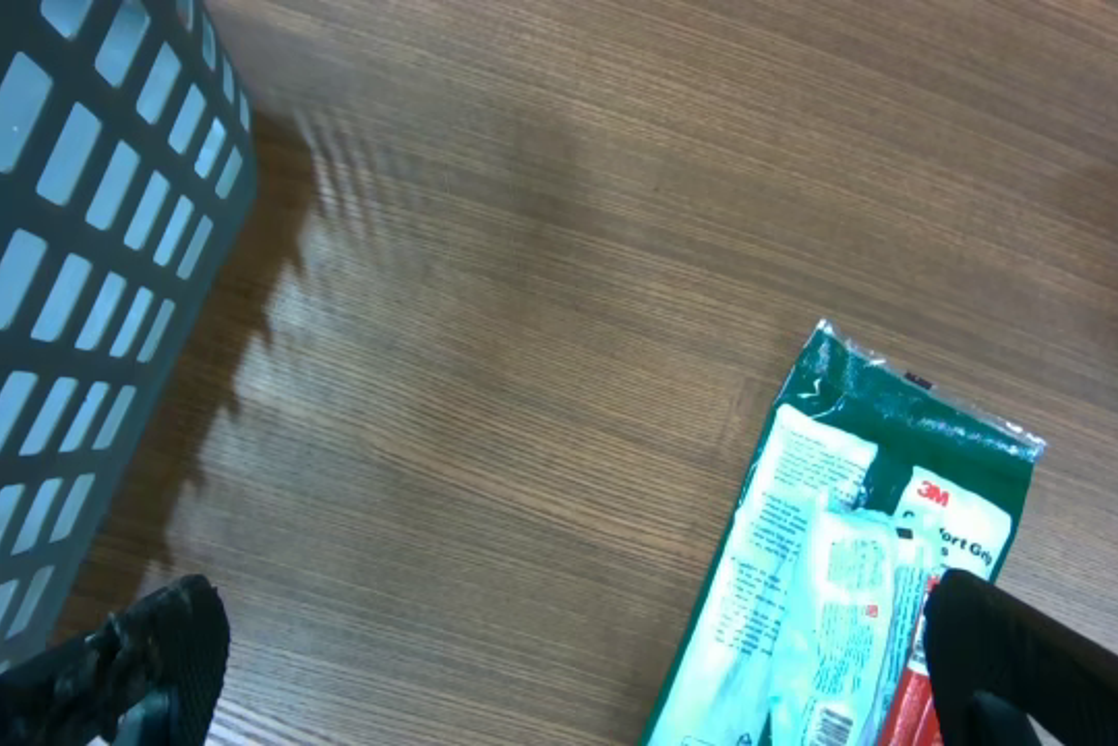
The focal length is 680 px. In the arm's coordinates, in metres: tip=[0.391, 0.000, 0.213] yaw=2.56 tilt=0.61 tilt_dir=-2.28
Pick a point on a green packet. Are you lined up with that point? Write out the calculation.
Green packet: pixel (876, 446)
Spot straight below the gripper: (530, 515)
Offset right in the picture ~ 0.167 m
Offset up in the picture ~ 0.034 m
Picture right, in the arm's axes = (cos(yaw), sin(yaw)) = (cos(2.56), sin(2.56)) = (-0.836, 0.549)
Picture up, in the arm's axes = (-sin(yaw), cos(yaw)) = (-0.549, -0.836)
Move = offset right * picture right + offset up * picture up = 0.167 * (-0.836, 0.549) + 0.034 * (-0.549, -0.836) = (-0.158, 0.063) m
Goal = tip + move = (0.391, 0.000) + (-0.158, 0.063) = (0.233, 0.063) m
Length of the move = sqrt((-0.158)**2 + 0.063**2) = 0.170 m
Lined up (within 0.02 m)? 0.170 >= 0.02, so no
